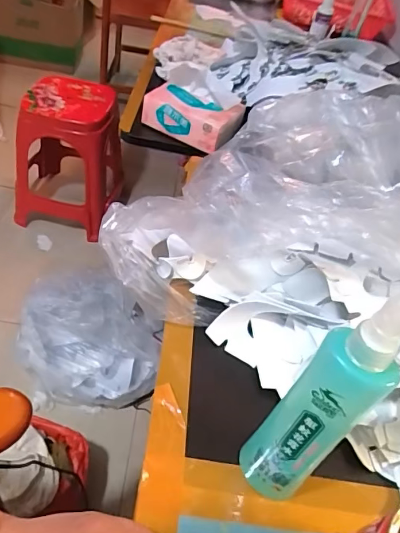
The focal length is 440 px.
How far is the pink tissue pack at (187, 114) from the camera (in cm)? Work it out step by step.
Edge pixels: (143, 100), (239, 127)
Physical span: about 15.7 cm
Span in pixels = sqrt((239 - 143)^2 + (127 - 100)^2) = 100 px
Depth = focal length * physical span / span in pixels = 440 * 15.7 / 100 = 69.1 cm
